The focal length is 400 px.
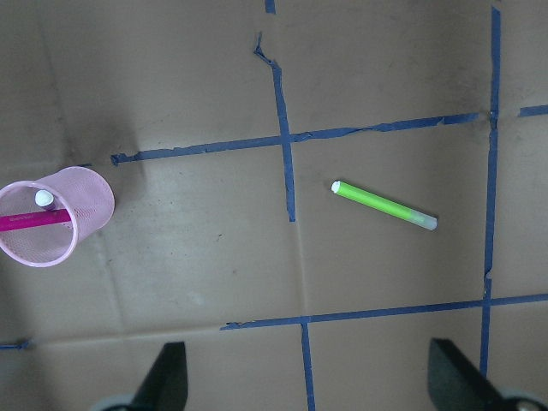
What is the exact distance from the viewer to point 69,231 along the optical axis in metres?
0.473

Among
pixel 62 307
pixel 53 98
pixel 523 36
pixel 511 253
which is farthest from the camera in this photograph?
pixel 62 307

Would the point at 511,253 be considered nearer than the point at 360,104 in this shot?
No

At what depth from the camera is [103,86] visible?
1.467ft

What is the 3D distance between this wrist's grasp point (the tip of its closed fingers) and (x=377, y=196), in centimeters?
33.4

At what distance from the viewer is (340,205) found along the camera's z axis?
480 millimetres

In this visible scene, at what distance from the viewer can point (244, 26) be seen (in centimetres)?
42.7

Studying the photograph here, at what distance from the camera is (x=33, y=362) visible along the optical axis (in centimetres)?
55.2

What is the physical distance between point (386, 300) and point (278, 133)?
257 millimetres

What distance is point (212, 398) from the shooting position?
1.846 feet

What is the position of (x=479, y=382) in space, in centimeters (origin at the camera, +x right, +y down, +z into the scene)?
(5.8, 5.2, 11.3)

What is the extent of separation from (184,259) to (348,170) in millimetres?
232

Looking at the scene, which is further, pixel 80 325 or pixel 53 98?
pixel 80 325

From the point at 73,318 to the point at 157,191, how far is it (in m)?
0.219

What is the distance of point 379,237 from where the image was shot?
1.610 ft

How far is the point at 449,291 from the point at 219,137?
0.350 meters

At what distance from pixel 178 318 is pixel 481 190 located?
41.5 centimetres

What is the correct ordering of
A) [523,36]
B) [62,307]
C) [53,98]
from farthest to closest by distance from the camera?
[62,307]
[53,98]
[523,36]

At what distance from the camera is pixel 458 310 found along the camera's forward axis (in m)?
0.516

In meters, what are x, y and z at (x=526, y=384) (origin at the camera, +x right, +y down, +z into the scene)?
(0.344, 0.253, 0.547)

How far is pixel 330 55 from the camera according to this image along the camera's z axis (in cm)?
43.4

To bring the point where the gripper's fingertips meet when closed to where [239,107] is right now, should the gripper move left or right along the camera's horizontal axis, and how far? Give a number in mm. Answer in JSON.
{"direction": "left", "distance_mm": 56}

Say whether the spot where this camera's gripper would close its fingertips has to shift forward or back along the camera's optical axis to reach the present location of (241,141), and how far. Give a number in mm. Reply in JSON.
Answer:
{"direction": "forward", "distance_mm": 302}

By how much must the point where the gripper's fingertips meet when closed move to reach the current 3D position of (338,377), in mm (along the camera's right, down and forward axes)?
(72, 182, 389)

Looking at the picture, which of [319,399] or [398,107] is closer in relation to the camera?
[398,107]

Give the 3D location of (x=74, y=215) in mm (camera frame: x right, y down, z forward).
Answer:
(-203, 12, 393)

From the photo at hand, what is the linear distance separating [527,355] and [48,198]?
2.016 feet
